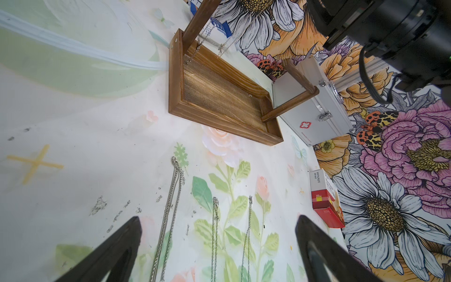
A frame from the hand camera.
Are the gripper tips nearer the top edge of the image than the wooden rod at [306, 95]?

no

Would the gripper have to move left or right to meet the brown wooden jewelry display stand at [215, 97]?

left

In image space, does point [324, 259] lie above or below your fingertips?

below

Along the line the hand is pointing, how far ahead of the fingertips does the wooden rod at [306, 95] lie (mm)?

311 millimeters

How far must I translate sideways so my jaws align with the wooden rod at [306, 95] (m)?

right: 0.202 meters

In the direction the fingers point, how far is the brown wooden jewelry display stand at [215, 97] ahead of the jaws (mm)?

277 millimeters

